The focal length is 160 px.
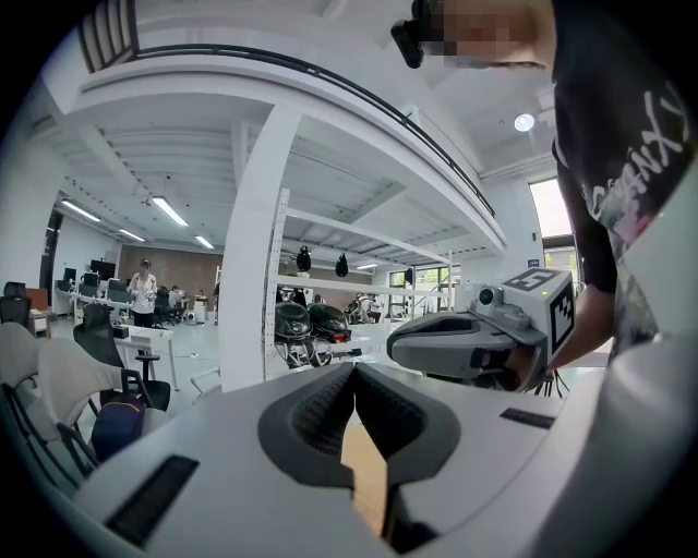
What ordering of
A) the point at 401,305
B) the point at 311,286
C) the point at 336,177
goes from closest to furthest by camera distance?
the point at 311,286
the point at 336,177
the point at 401,305

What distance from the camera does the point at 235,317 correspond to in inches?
27.99

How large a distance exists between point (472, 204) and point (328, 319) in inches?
112.61

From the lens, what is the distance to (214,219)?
311.6cm

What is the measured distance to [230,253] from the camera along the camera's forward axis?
2.306 feet

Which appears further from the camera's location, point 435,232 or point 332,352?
point 435,232

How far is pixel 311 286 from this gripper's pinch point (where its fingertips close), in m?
0.949

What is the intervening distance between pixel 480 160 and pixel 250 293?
612.1cm

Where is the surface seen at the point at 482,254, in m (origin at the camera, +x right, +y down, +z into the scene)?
(3.851, -0.735, 4.031)

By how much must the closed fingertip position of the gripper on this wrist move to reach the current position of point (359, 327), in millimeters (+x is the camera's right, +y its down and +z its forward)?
(84, 452, 1576)

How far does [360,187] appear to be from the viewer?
7.337 feet

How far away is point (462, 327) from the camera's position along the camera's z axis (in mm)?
165

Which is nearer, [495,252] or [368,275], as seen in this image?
[495,252]

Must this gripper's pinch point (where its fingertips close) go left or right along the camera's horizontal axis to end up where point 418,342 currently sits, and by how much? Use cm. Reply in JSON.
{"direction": "right", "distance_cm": 5.1}

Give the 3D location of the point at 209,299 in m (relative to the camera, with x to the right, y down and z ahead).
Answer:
(-4.600, 0.644, 4.411)

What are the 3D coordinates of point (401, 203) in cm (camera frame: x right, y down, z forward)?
(85.6, -127.9, 254.2)

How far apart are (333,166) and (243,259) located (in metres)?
1.722

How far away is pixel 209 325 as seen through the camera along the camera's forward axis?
4.324m

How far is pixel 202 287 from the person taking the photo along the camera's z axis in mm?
4255

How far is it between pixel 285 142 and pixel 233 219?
0.620 m

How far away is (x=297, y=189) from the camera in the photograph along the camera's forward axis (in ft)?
7.490

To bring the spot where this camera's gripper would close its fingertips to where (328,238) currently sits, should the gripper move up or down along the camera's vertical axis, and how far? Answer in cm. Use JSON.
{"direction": "up", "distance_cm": 43.3}

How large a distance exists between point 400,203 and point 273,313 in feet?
8.399

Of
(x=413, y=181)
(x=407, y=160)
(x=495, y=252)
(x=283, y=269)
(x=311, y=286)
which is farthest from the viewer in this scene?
(x=283, y=269)

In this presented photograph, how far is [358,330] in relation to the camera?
60.38 inches

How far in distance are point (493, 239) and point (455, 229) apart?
0.925 metres
